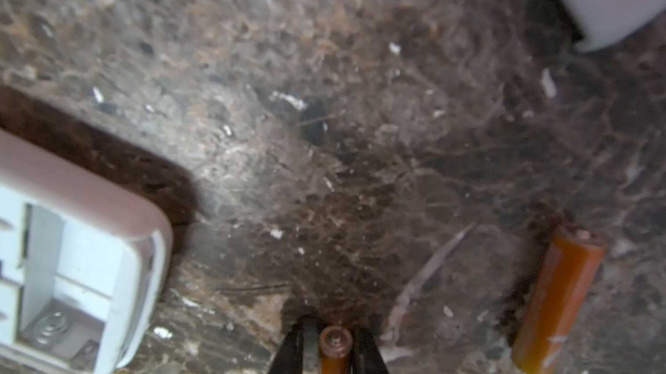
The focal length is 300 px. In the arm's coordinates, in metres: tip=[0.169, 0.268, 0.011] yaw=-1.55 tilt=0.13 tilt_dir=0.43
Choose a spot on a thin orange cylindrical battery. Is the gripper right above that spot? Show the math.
Thin orange cylindrical battery: pixel (577, 248)
Where the gripper would land: (321, 347)
Error right in the image: about 0.061 m
Error up in the image: about 0.041 m
Image right, in the arm's axes = (cos(yaw), sin(yaw)) = (cos(-1.55), sin(-1.55)) = (0.021, -1.000)
Image up, in the arm's axes = (-sin(yaw), cos(yaw)) = (1.000, 0.021)
Move = error right * image right + error up * image up = 0.061 * (0.021, -1.000) + 0.041 * (1.000, 0.021) = (0.042, -0.060) m
Target = tip + move = (0.169, 0.268) + (0.042, -0.060) = (0.211, 0.208) m
Length of the move = sqrt(0.042^2 + (-0.060)^2) = 0.073 m
Lined up (within 0.02 m)? 0.073 >= 0.02, so no
